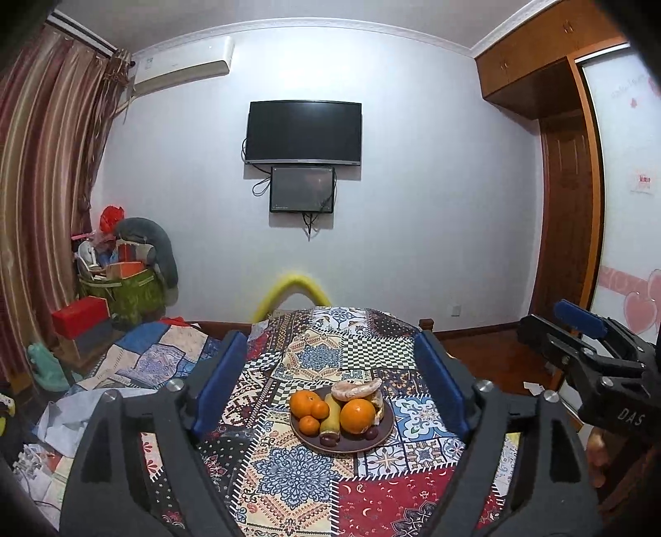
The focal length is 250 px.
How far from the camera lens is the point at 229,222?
1536mm

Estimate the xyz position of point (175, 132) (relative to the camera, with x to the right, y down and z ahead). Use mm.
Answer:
(-1096, -942, 1358)

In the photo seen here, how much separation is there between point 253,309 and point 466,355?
1606mm

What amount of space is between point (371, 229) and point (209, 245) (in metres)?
1.078

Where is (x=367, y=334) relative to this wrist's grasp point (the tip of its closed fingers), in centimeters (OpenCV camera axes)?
(11.6, 18.4, 65.8)

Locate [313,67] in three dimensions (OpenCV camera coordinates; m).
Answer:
(-0.125, -1.359, 1.350)

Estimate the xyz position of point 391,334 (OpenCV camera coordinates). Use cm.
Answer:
(19.8, 22.6, 80.7)

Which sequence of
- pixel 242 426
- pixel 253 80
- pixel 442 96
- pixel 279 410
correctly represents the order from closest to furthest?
pixel 242 426 < pixel 279 410 < pixel 253 80 < pixel 442 96

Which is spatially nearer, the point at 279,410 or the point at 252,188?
the point at 279,410

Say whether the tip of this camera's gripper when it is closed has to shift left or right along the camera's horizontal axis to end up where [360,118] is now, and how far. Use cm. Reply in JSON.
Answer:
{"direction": "right", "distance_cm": 18.4}

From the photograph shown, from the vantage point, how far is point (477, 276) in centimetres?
178.5

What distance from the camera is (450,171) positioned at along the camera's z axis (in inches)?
62.27

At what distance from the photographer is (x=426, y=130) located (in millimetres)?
1506

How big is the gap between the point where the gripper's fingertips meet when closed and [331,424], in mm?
335

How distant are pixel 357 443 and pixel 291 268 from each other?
1350mm

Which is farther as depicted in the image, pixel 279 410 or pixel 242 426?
pixel 279 410

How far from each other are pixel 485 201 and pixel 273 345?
1.791 meters

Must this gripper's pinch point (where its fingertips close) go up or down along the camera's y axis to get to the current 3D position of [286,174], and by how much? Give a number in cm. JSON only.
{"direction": "up", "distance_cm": 58.1}

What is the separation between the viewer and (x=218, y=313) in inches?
65.15

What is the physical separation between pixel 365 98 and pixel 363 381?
1.655 metres

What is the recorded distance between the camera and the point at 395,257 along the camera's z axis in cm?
168.5

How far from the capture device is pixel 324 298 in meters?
1.690

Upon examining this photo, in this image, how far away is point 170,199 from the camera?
1452 millimetres

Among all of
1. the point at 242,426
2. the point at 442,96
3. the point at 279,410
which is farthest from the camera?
the point at 442,96

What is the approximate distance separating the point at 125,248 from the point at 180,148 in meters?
0.771

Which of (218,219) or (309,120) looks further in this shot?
(218,219)

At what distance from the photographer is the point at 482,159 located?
1576 mm
